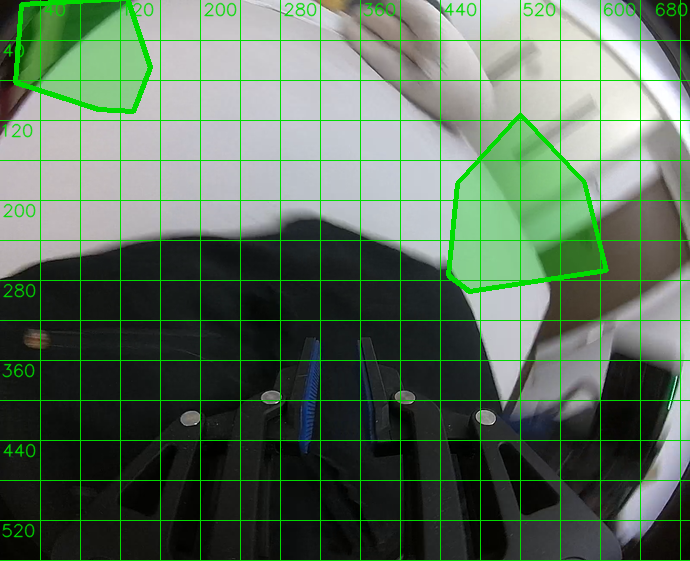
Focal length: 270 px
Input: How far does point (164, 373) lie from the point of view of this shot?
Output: Estimated at 11.7 centimetres.
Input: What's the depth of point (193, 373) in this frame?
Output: I'd say 12.6 centimetres.
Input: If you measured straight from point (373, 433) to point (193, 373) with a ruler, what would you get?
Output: Close to 10.9 centimetres.
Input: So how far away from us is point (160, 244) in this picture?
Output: Estimated at 15.2 centimetres.
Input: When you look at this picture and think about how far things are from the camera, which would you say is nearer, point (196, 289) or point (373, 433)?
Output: Should be point (373, 433).
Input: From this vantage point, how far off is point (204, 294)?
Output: Roughly 15.2 centimetres.
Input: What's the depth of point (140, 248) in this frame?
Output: Roughly 14.3 centimetres.
